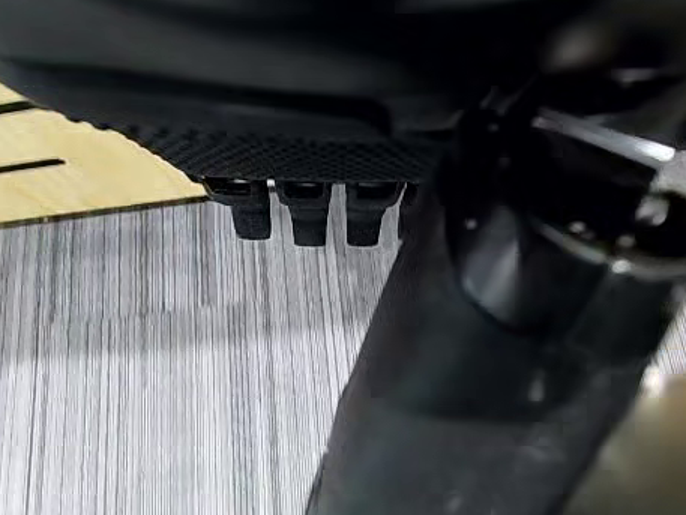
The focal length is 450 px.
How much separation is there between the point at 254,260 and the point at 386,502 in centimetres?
62.1

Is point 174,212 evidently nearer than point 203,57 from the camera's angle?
No

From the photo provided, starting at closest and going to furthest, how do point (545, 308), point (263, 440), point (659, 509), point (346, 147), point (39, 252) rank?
point (545, 308) < point (346, 147) < point (659, 509) < point (263, 440) < point (39, 252)

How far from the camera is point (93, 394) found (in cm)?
61.9

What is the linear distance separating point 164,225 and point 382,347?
70.3 cm

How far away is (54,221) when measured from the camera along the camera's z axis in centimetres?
72.4

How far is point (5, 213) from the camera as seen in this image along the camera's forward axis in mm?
620

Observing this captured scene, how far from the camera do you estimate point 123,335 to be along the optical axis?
64.6 cm

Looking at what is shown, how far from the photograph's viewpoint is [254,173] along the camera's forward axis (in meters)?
0.088

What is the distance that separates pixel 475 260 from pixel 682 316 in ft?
2.252

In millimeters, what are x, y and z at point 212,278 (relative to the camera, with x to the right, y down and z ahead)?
(-192, 32, 666)

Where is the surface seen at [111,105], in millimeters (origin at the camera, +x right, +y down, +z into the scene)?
(-32, -21, 65)

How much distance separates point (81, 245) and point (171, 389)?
0.276 m

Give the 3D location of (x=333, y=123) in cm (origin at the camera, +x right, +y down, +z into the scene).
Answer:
(-0.1, -1.8, 6.5)

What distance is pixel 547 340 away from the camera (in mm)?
48

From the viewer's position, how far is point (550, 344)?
4.8cm

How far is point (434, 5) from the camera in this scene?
48 mm

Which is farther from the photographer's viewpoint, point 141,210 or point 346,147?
point 141,210

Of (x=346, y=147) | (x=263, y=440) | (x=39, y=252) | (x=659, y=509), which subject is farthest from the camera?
(x=39, y=252)

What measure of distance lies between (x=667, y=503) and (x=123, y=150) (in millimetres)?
558

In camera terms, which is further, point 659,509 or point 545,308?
point 659,509

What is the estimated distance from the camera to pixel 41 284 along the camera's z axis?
27.09 inches

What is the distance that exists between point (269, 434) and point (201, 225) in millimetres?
327
